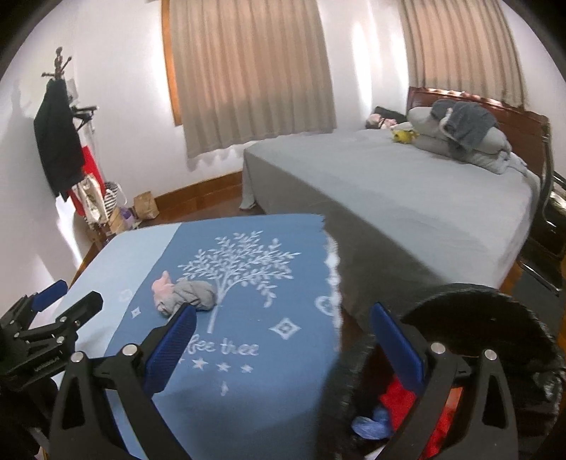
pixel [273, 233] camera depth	410 mm
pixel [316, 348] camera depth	214 mm
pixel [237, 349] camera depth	221 mm
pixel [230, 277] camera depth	324 mm
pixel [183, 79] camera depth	1418 mm
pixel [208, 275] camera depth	335 mm
